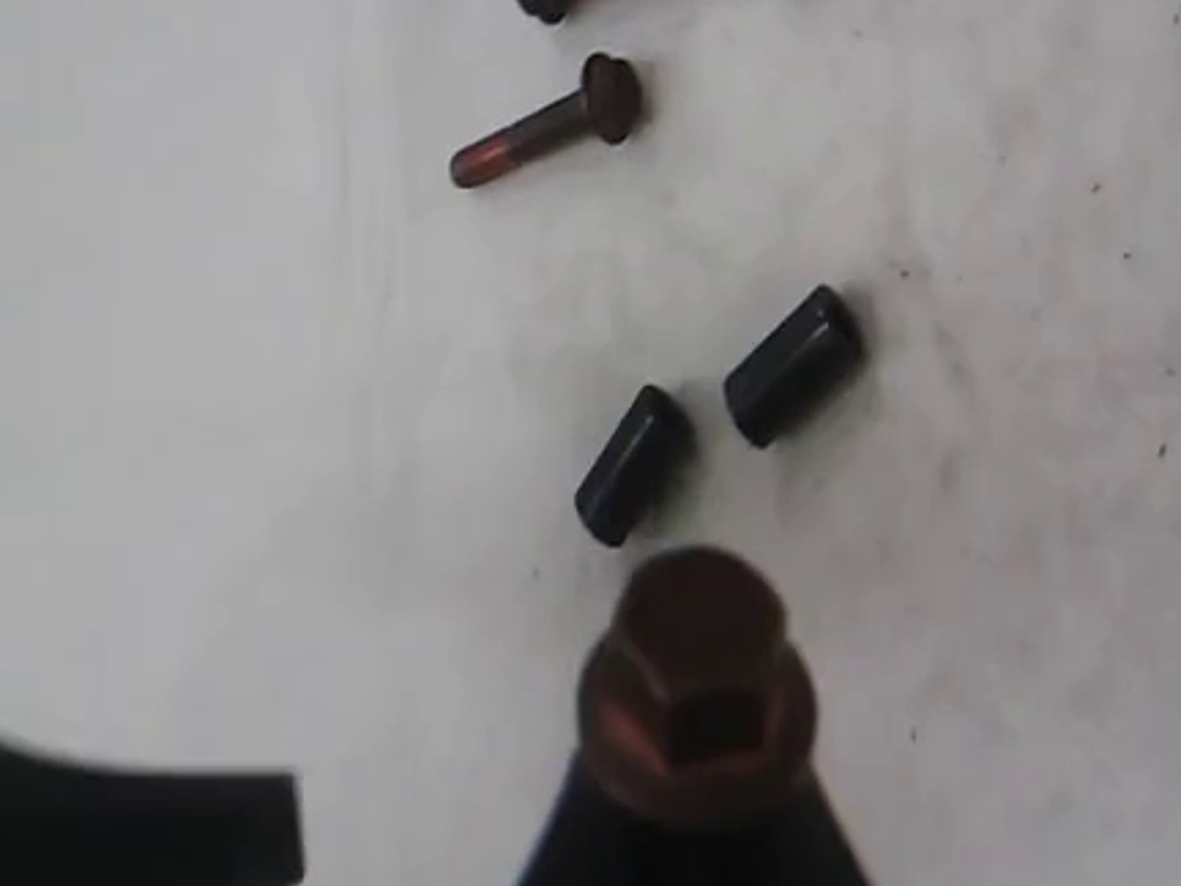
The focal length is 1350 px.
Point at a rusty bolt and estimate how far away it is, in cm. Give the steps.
Pixel: (701, 712)
Edge pixels: (698, 551), (698, 829)
Apparent size = 829 − 551 = 278 px
True size ≈ 2.0 cm
Depth = focal length × true size ÷ apparent size = 1350 × 2.0 ÷ 278 = 9.7 cm
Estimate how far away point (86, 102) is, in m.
0.47
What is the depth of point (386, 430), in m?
0.40
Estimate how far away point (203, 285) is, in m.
0.44
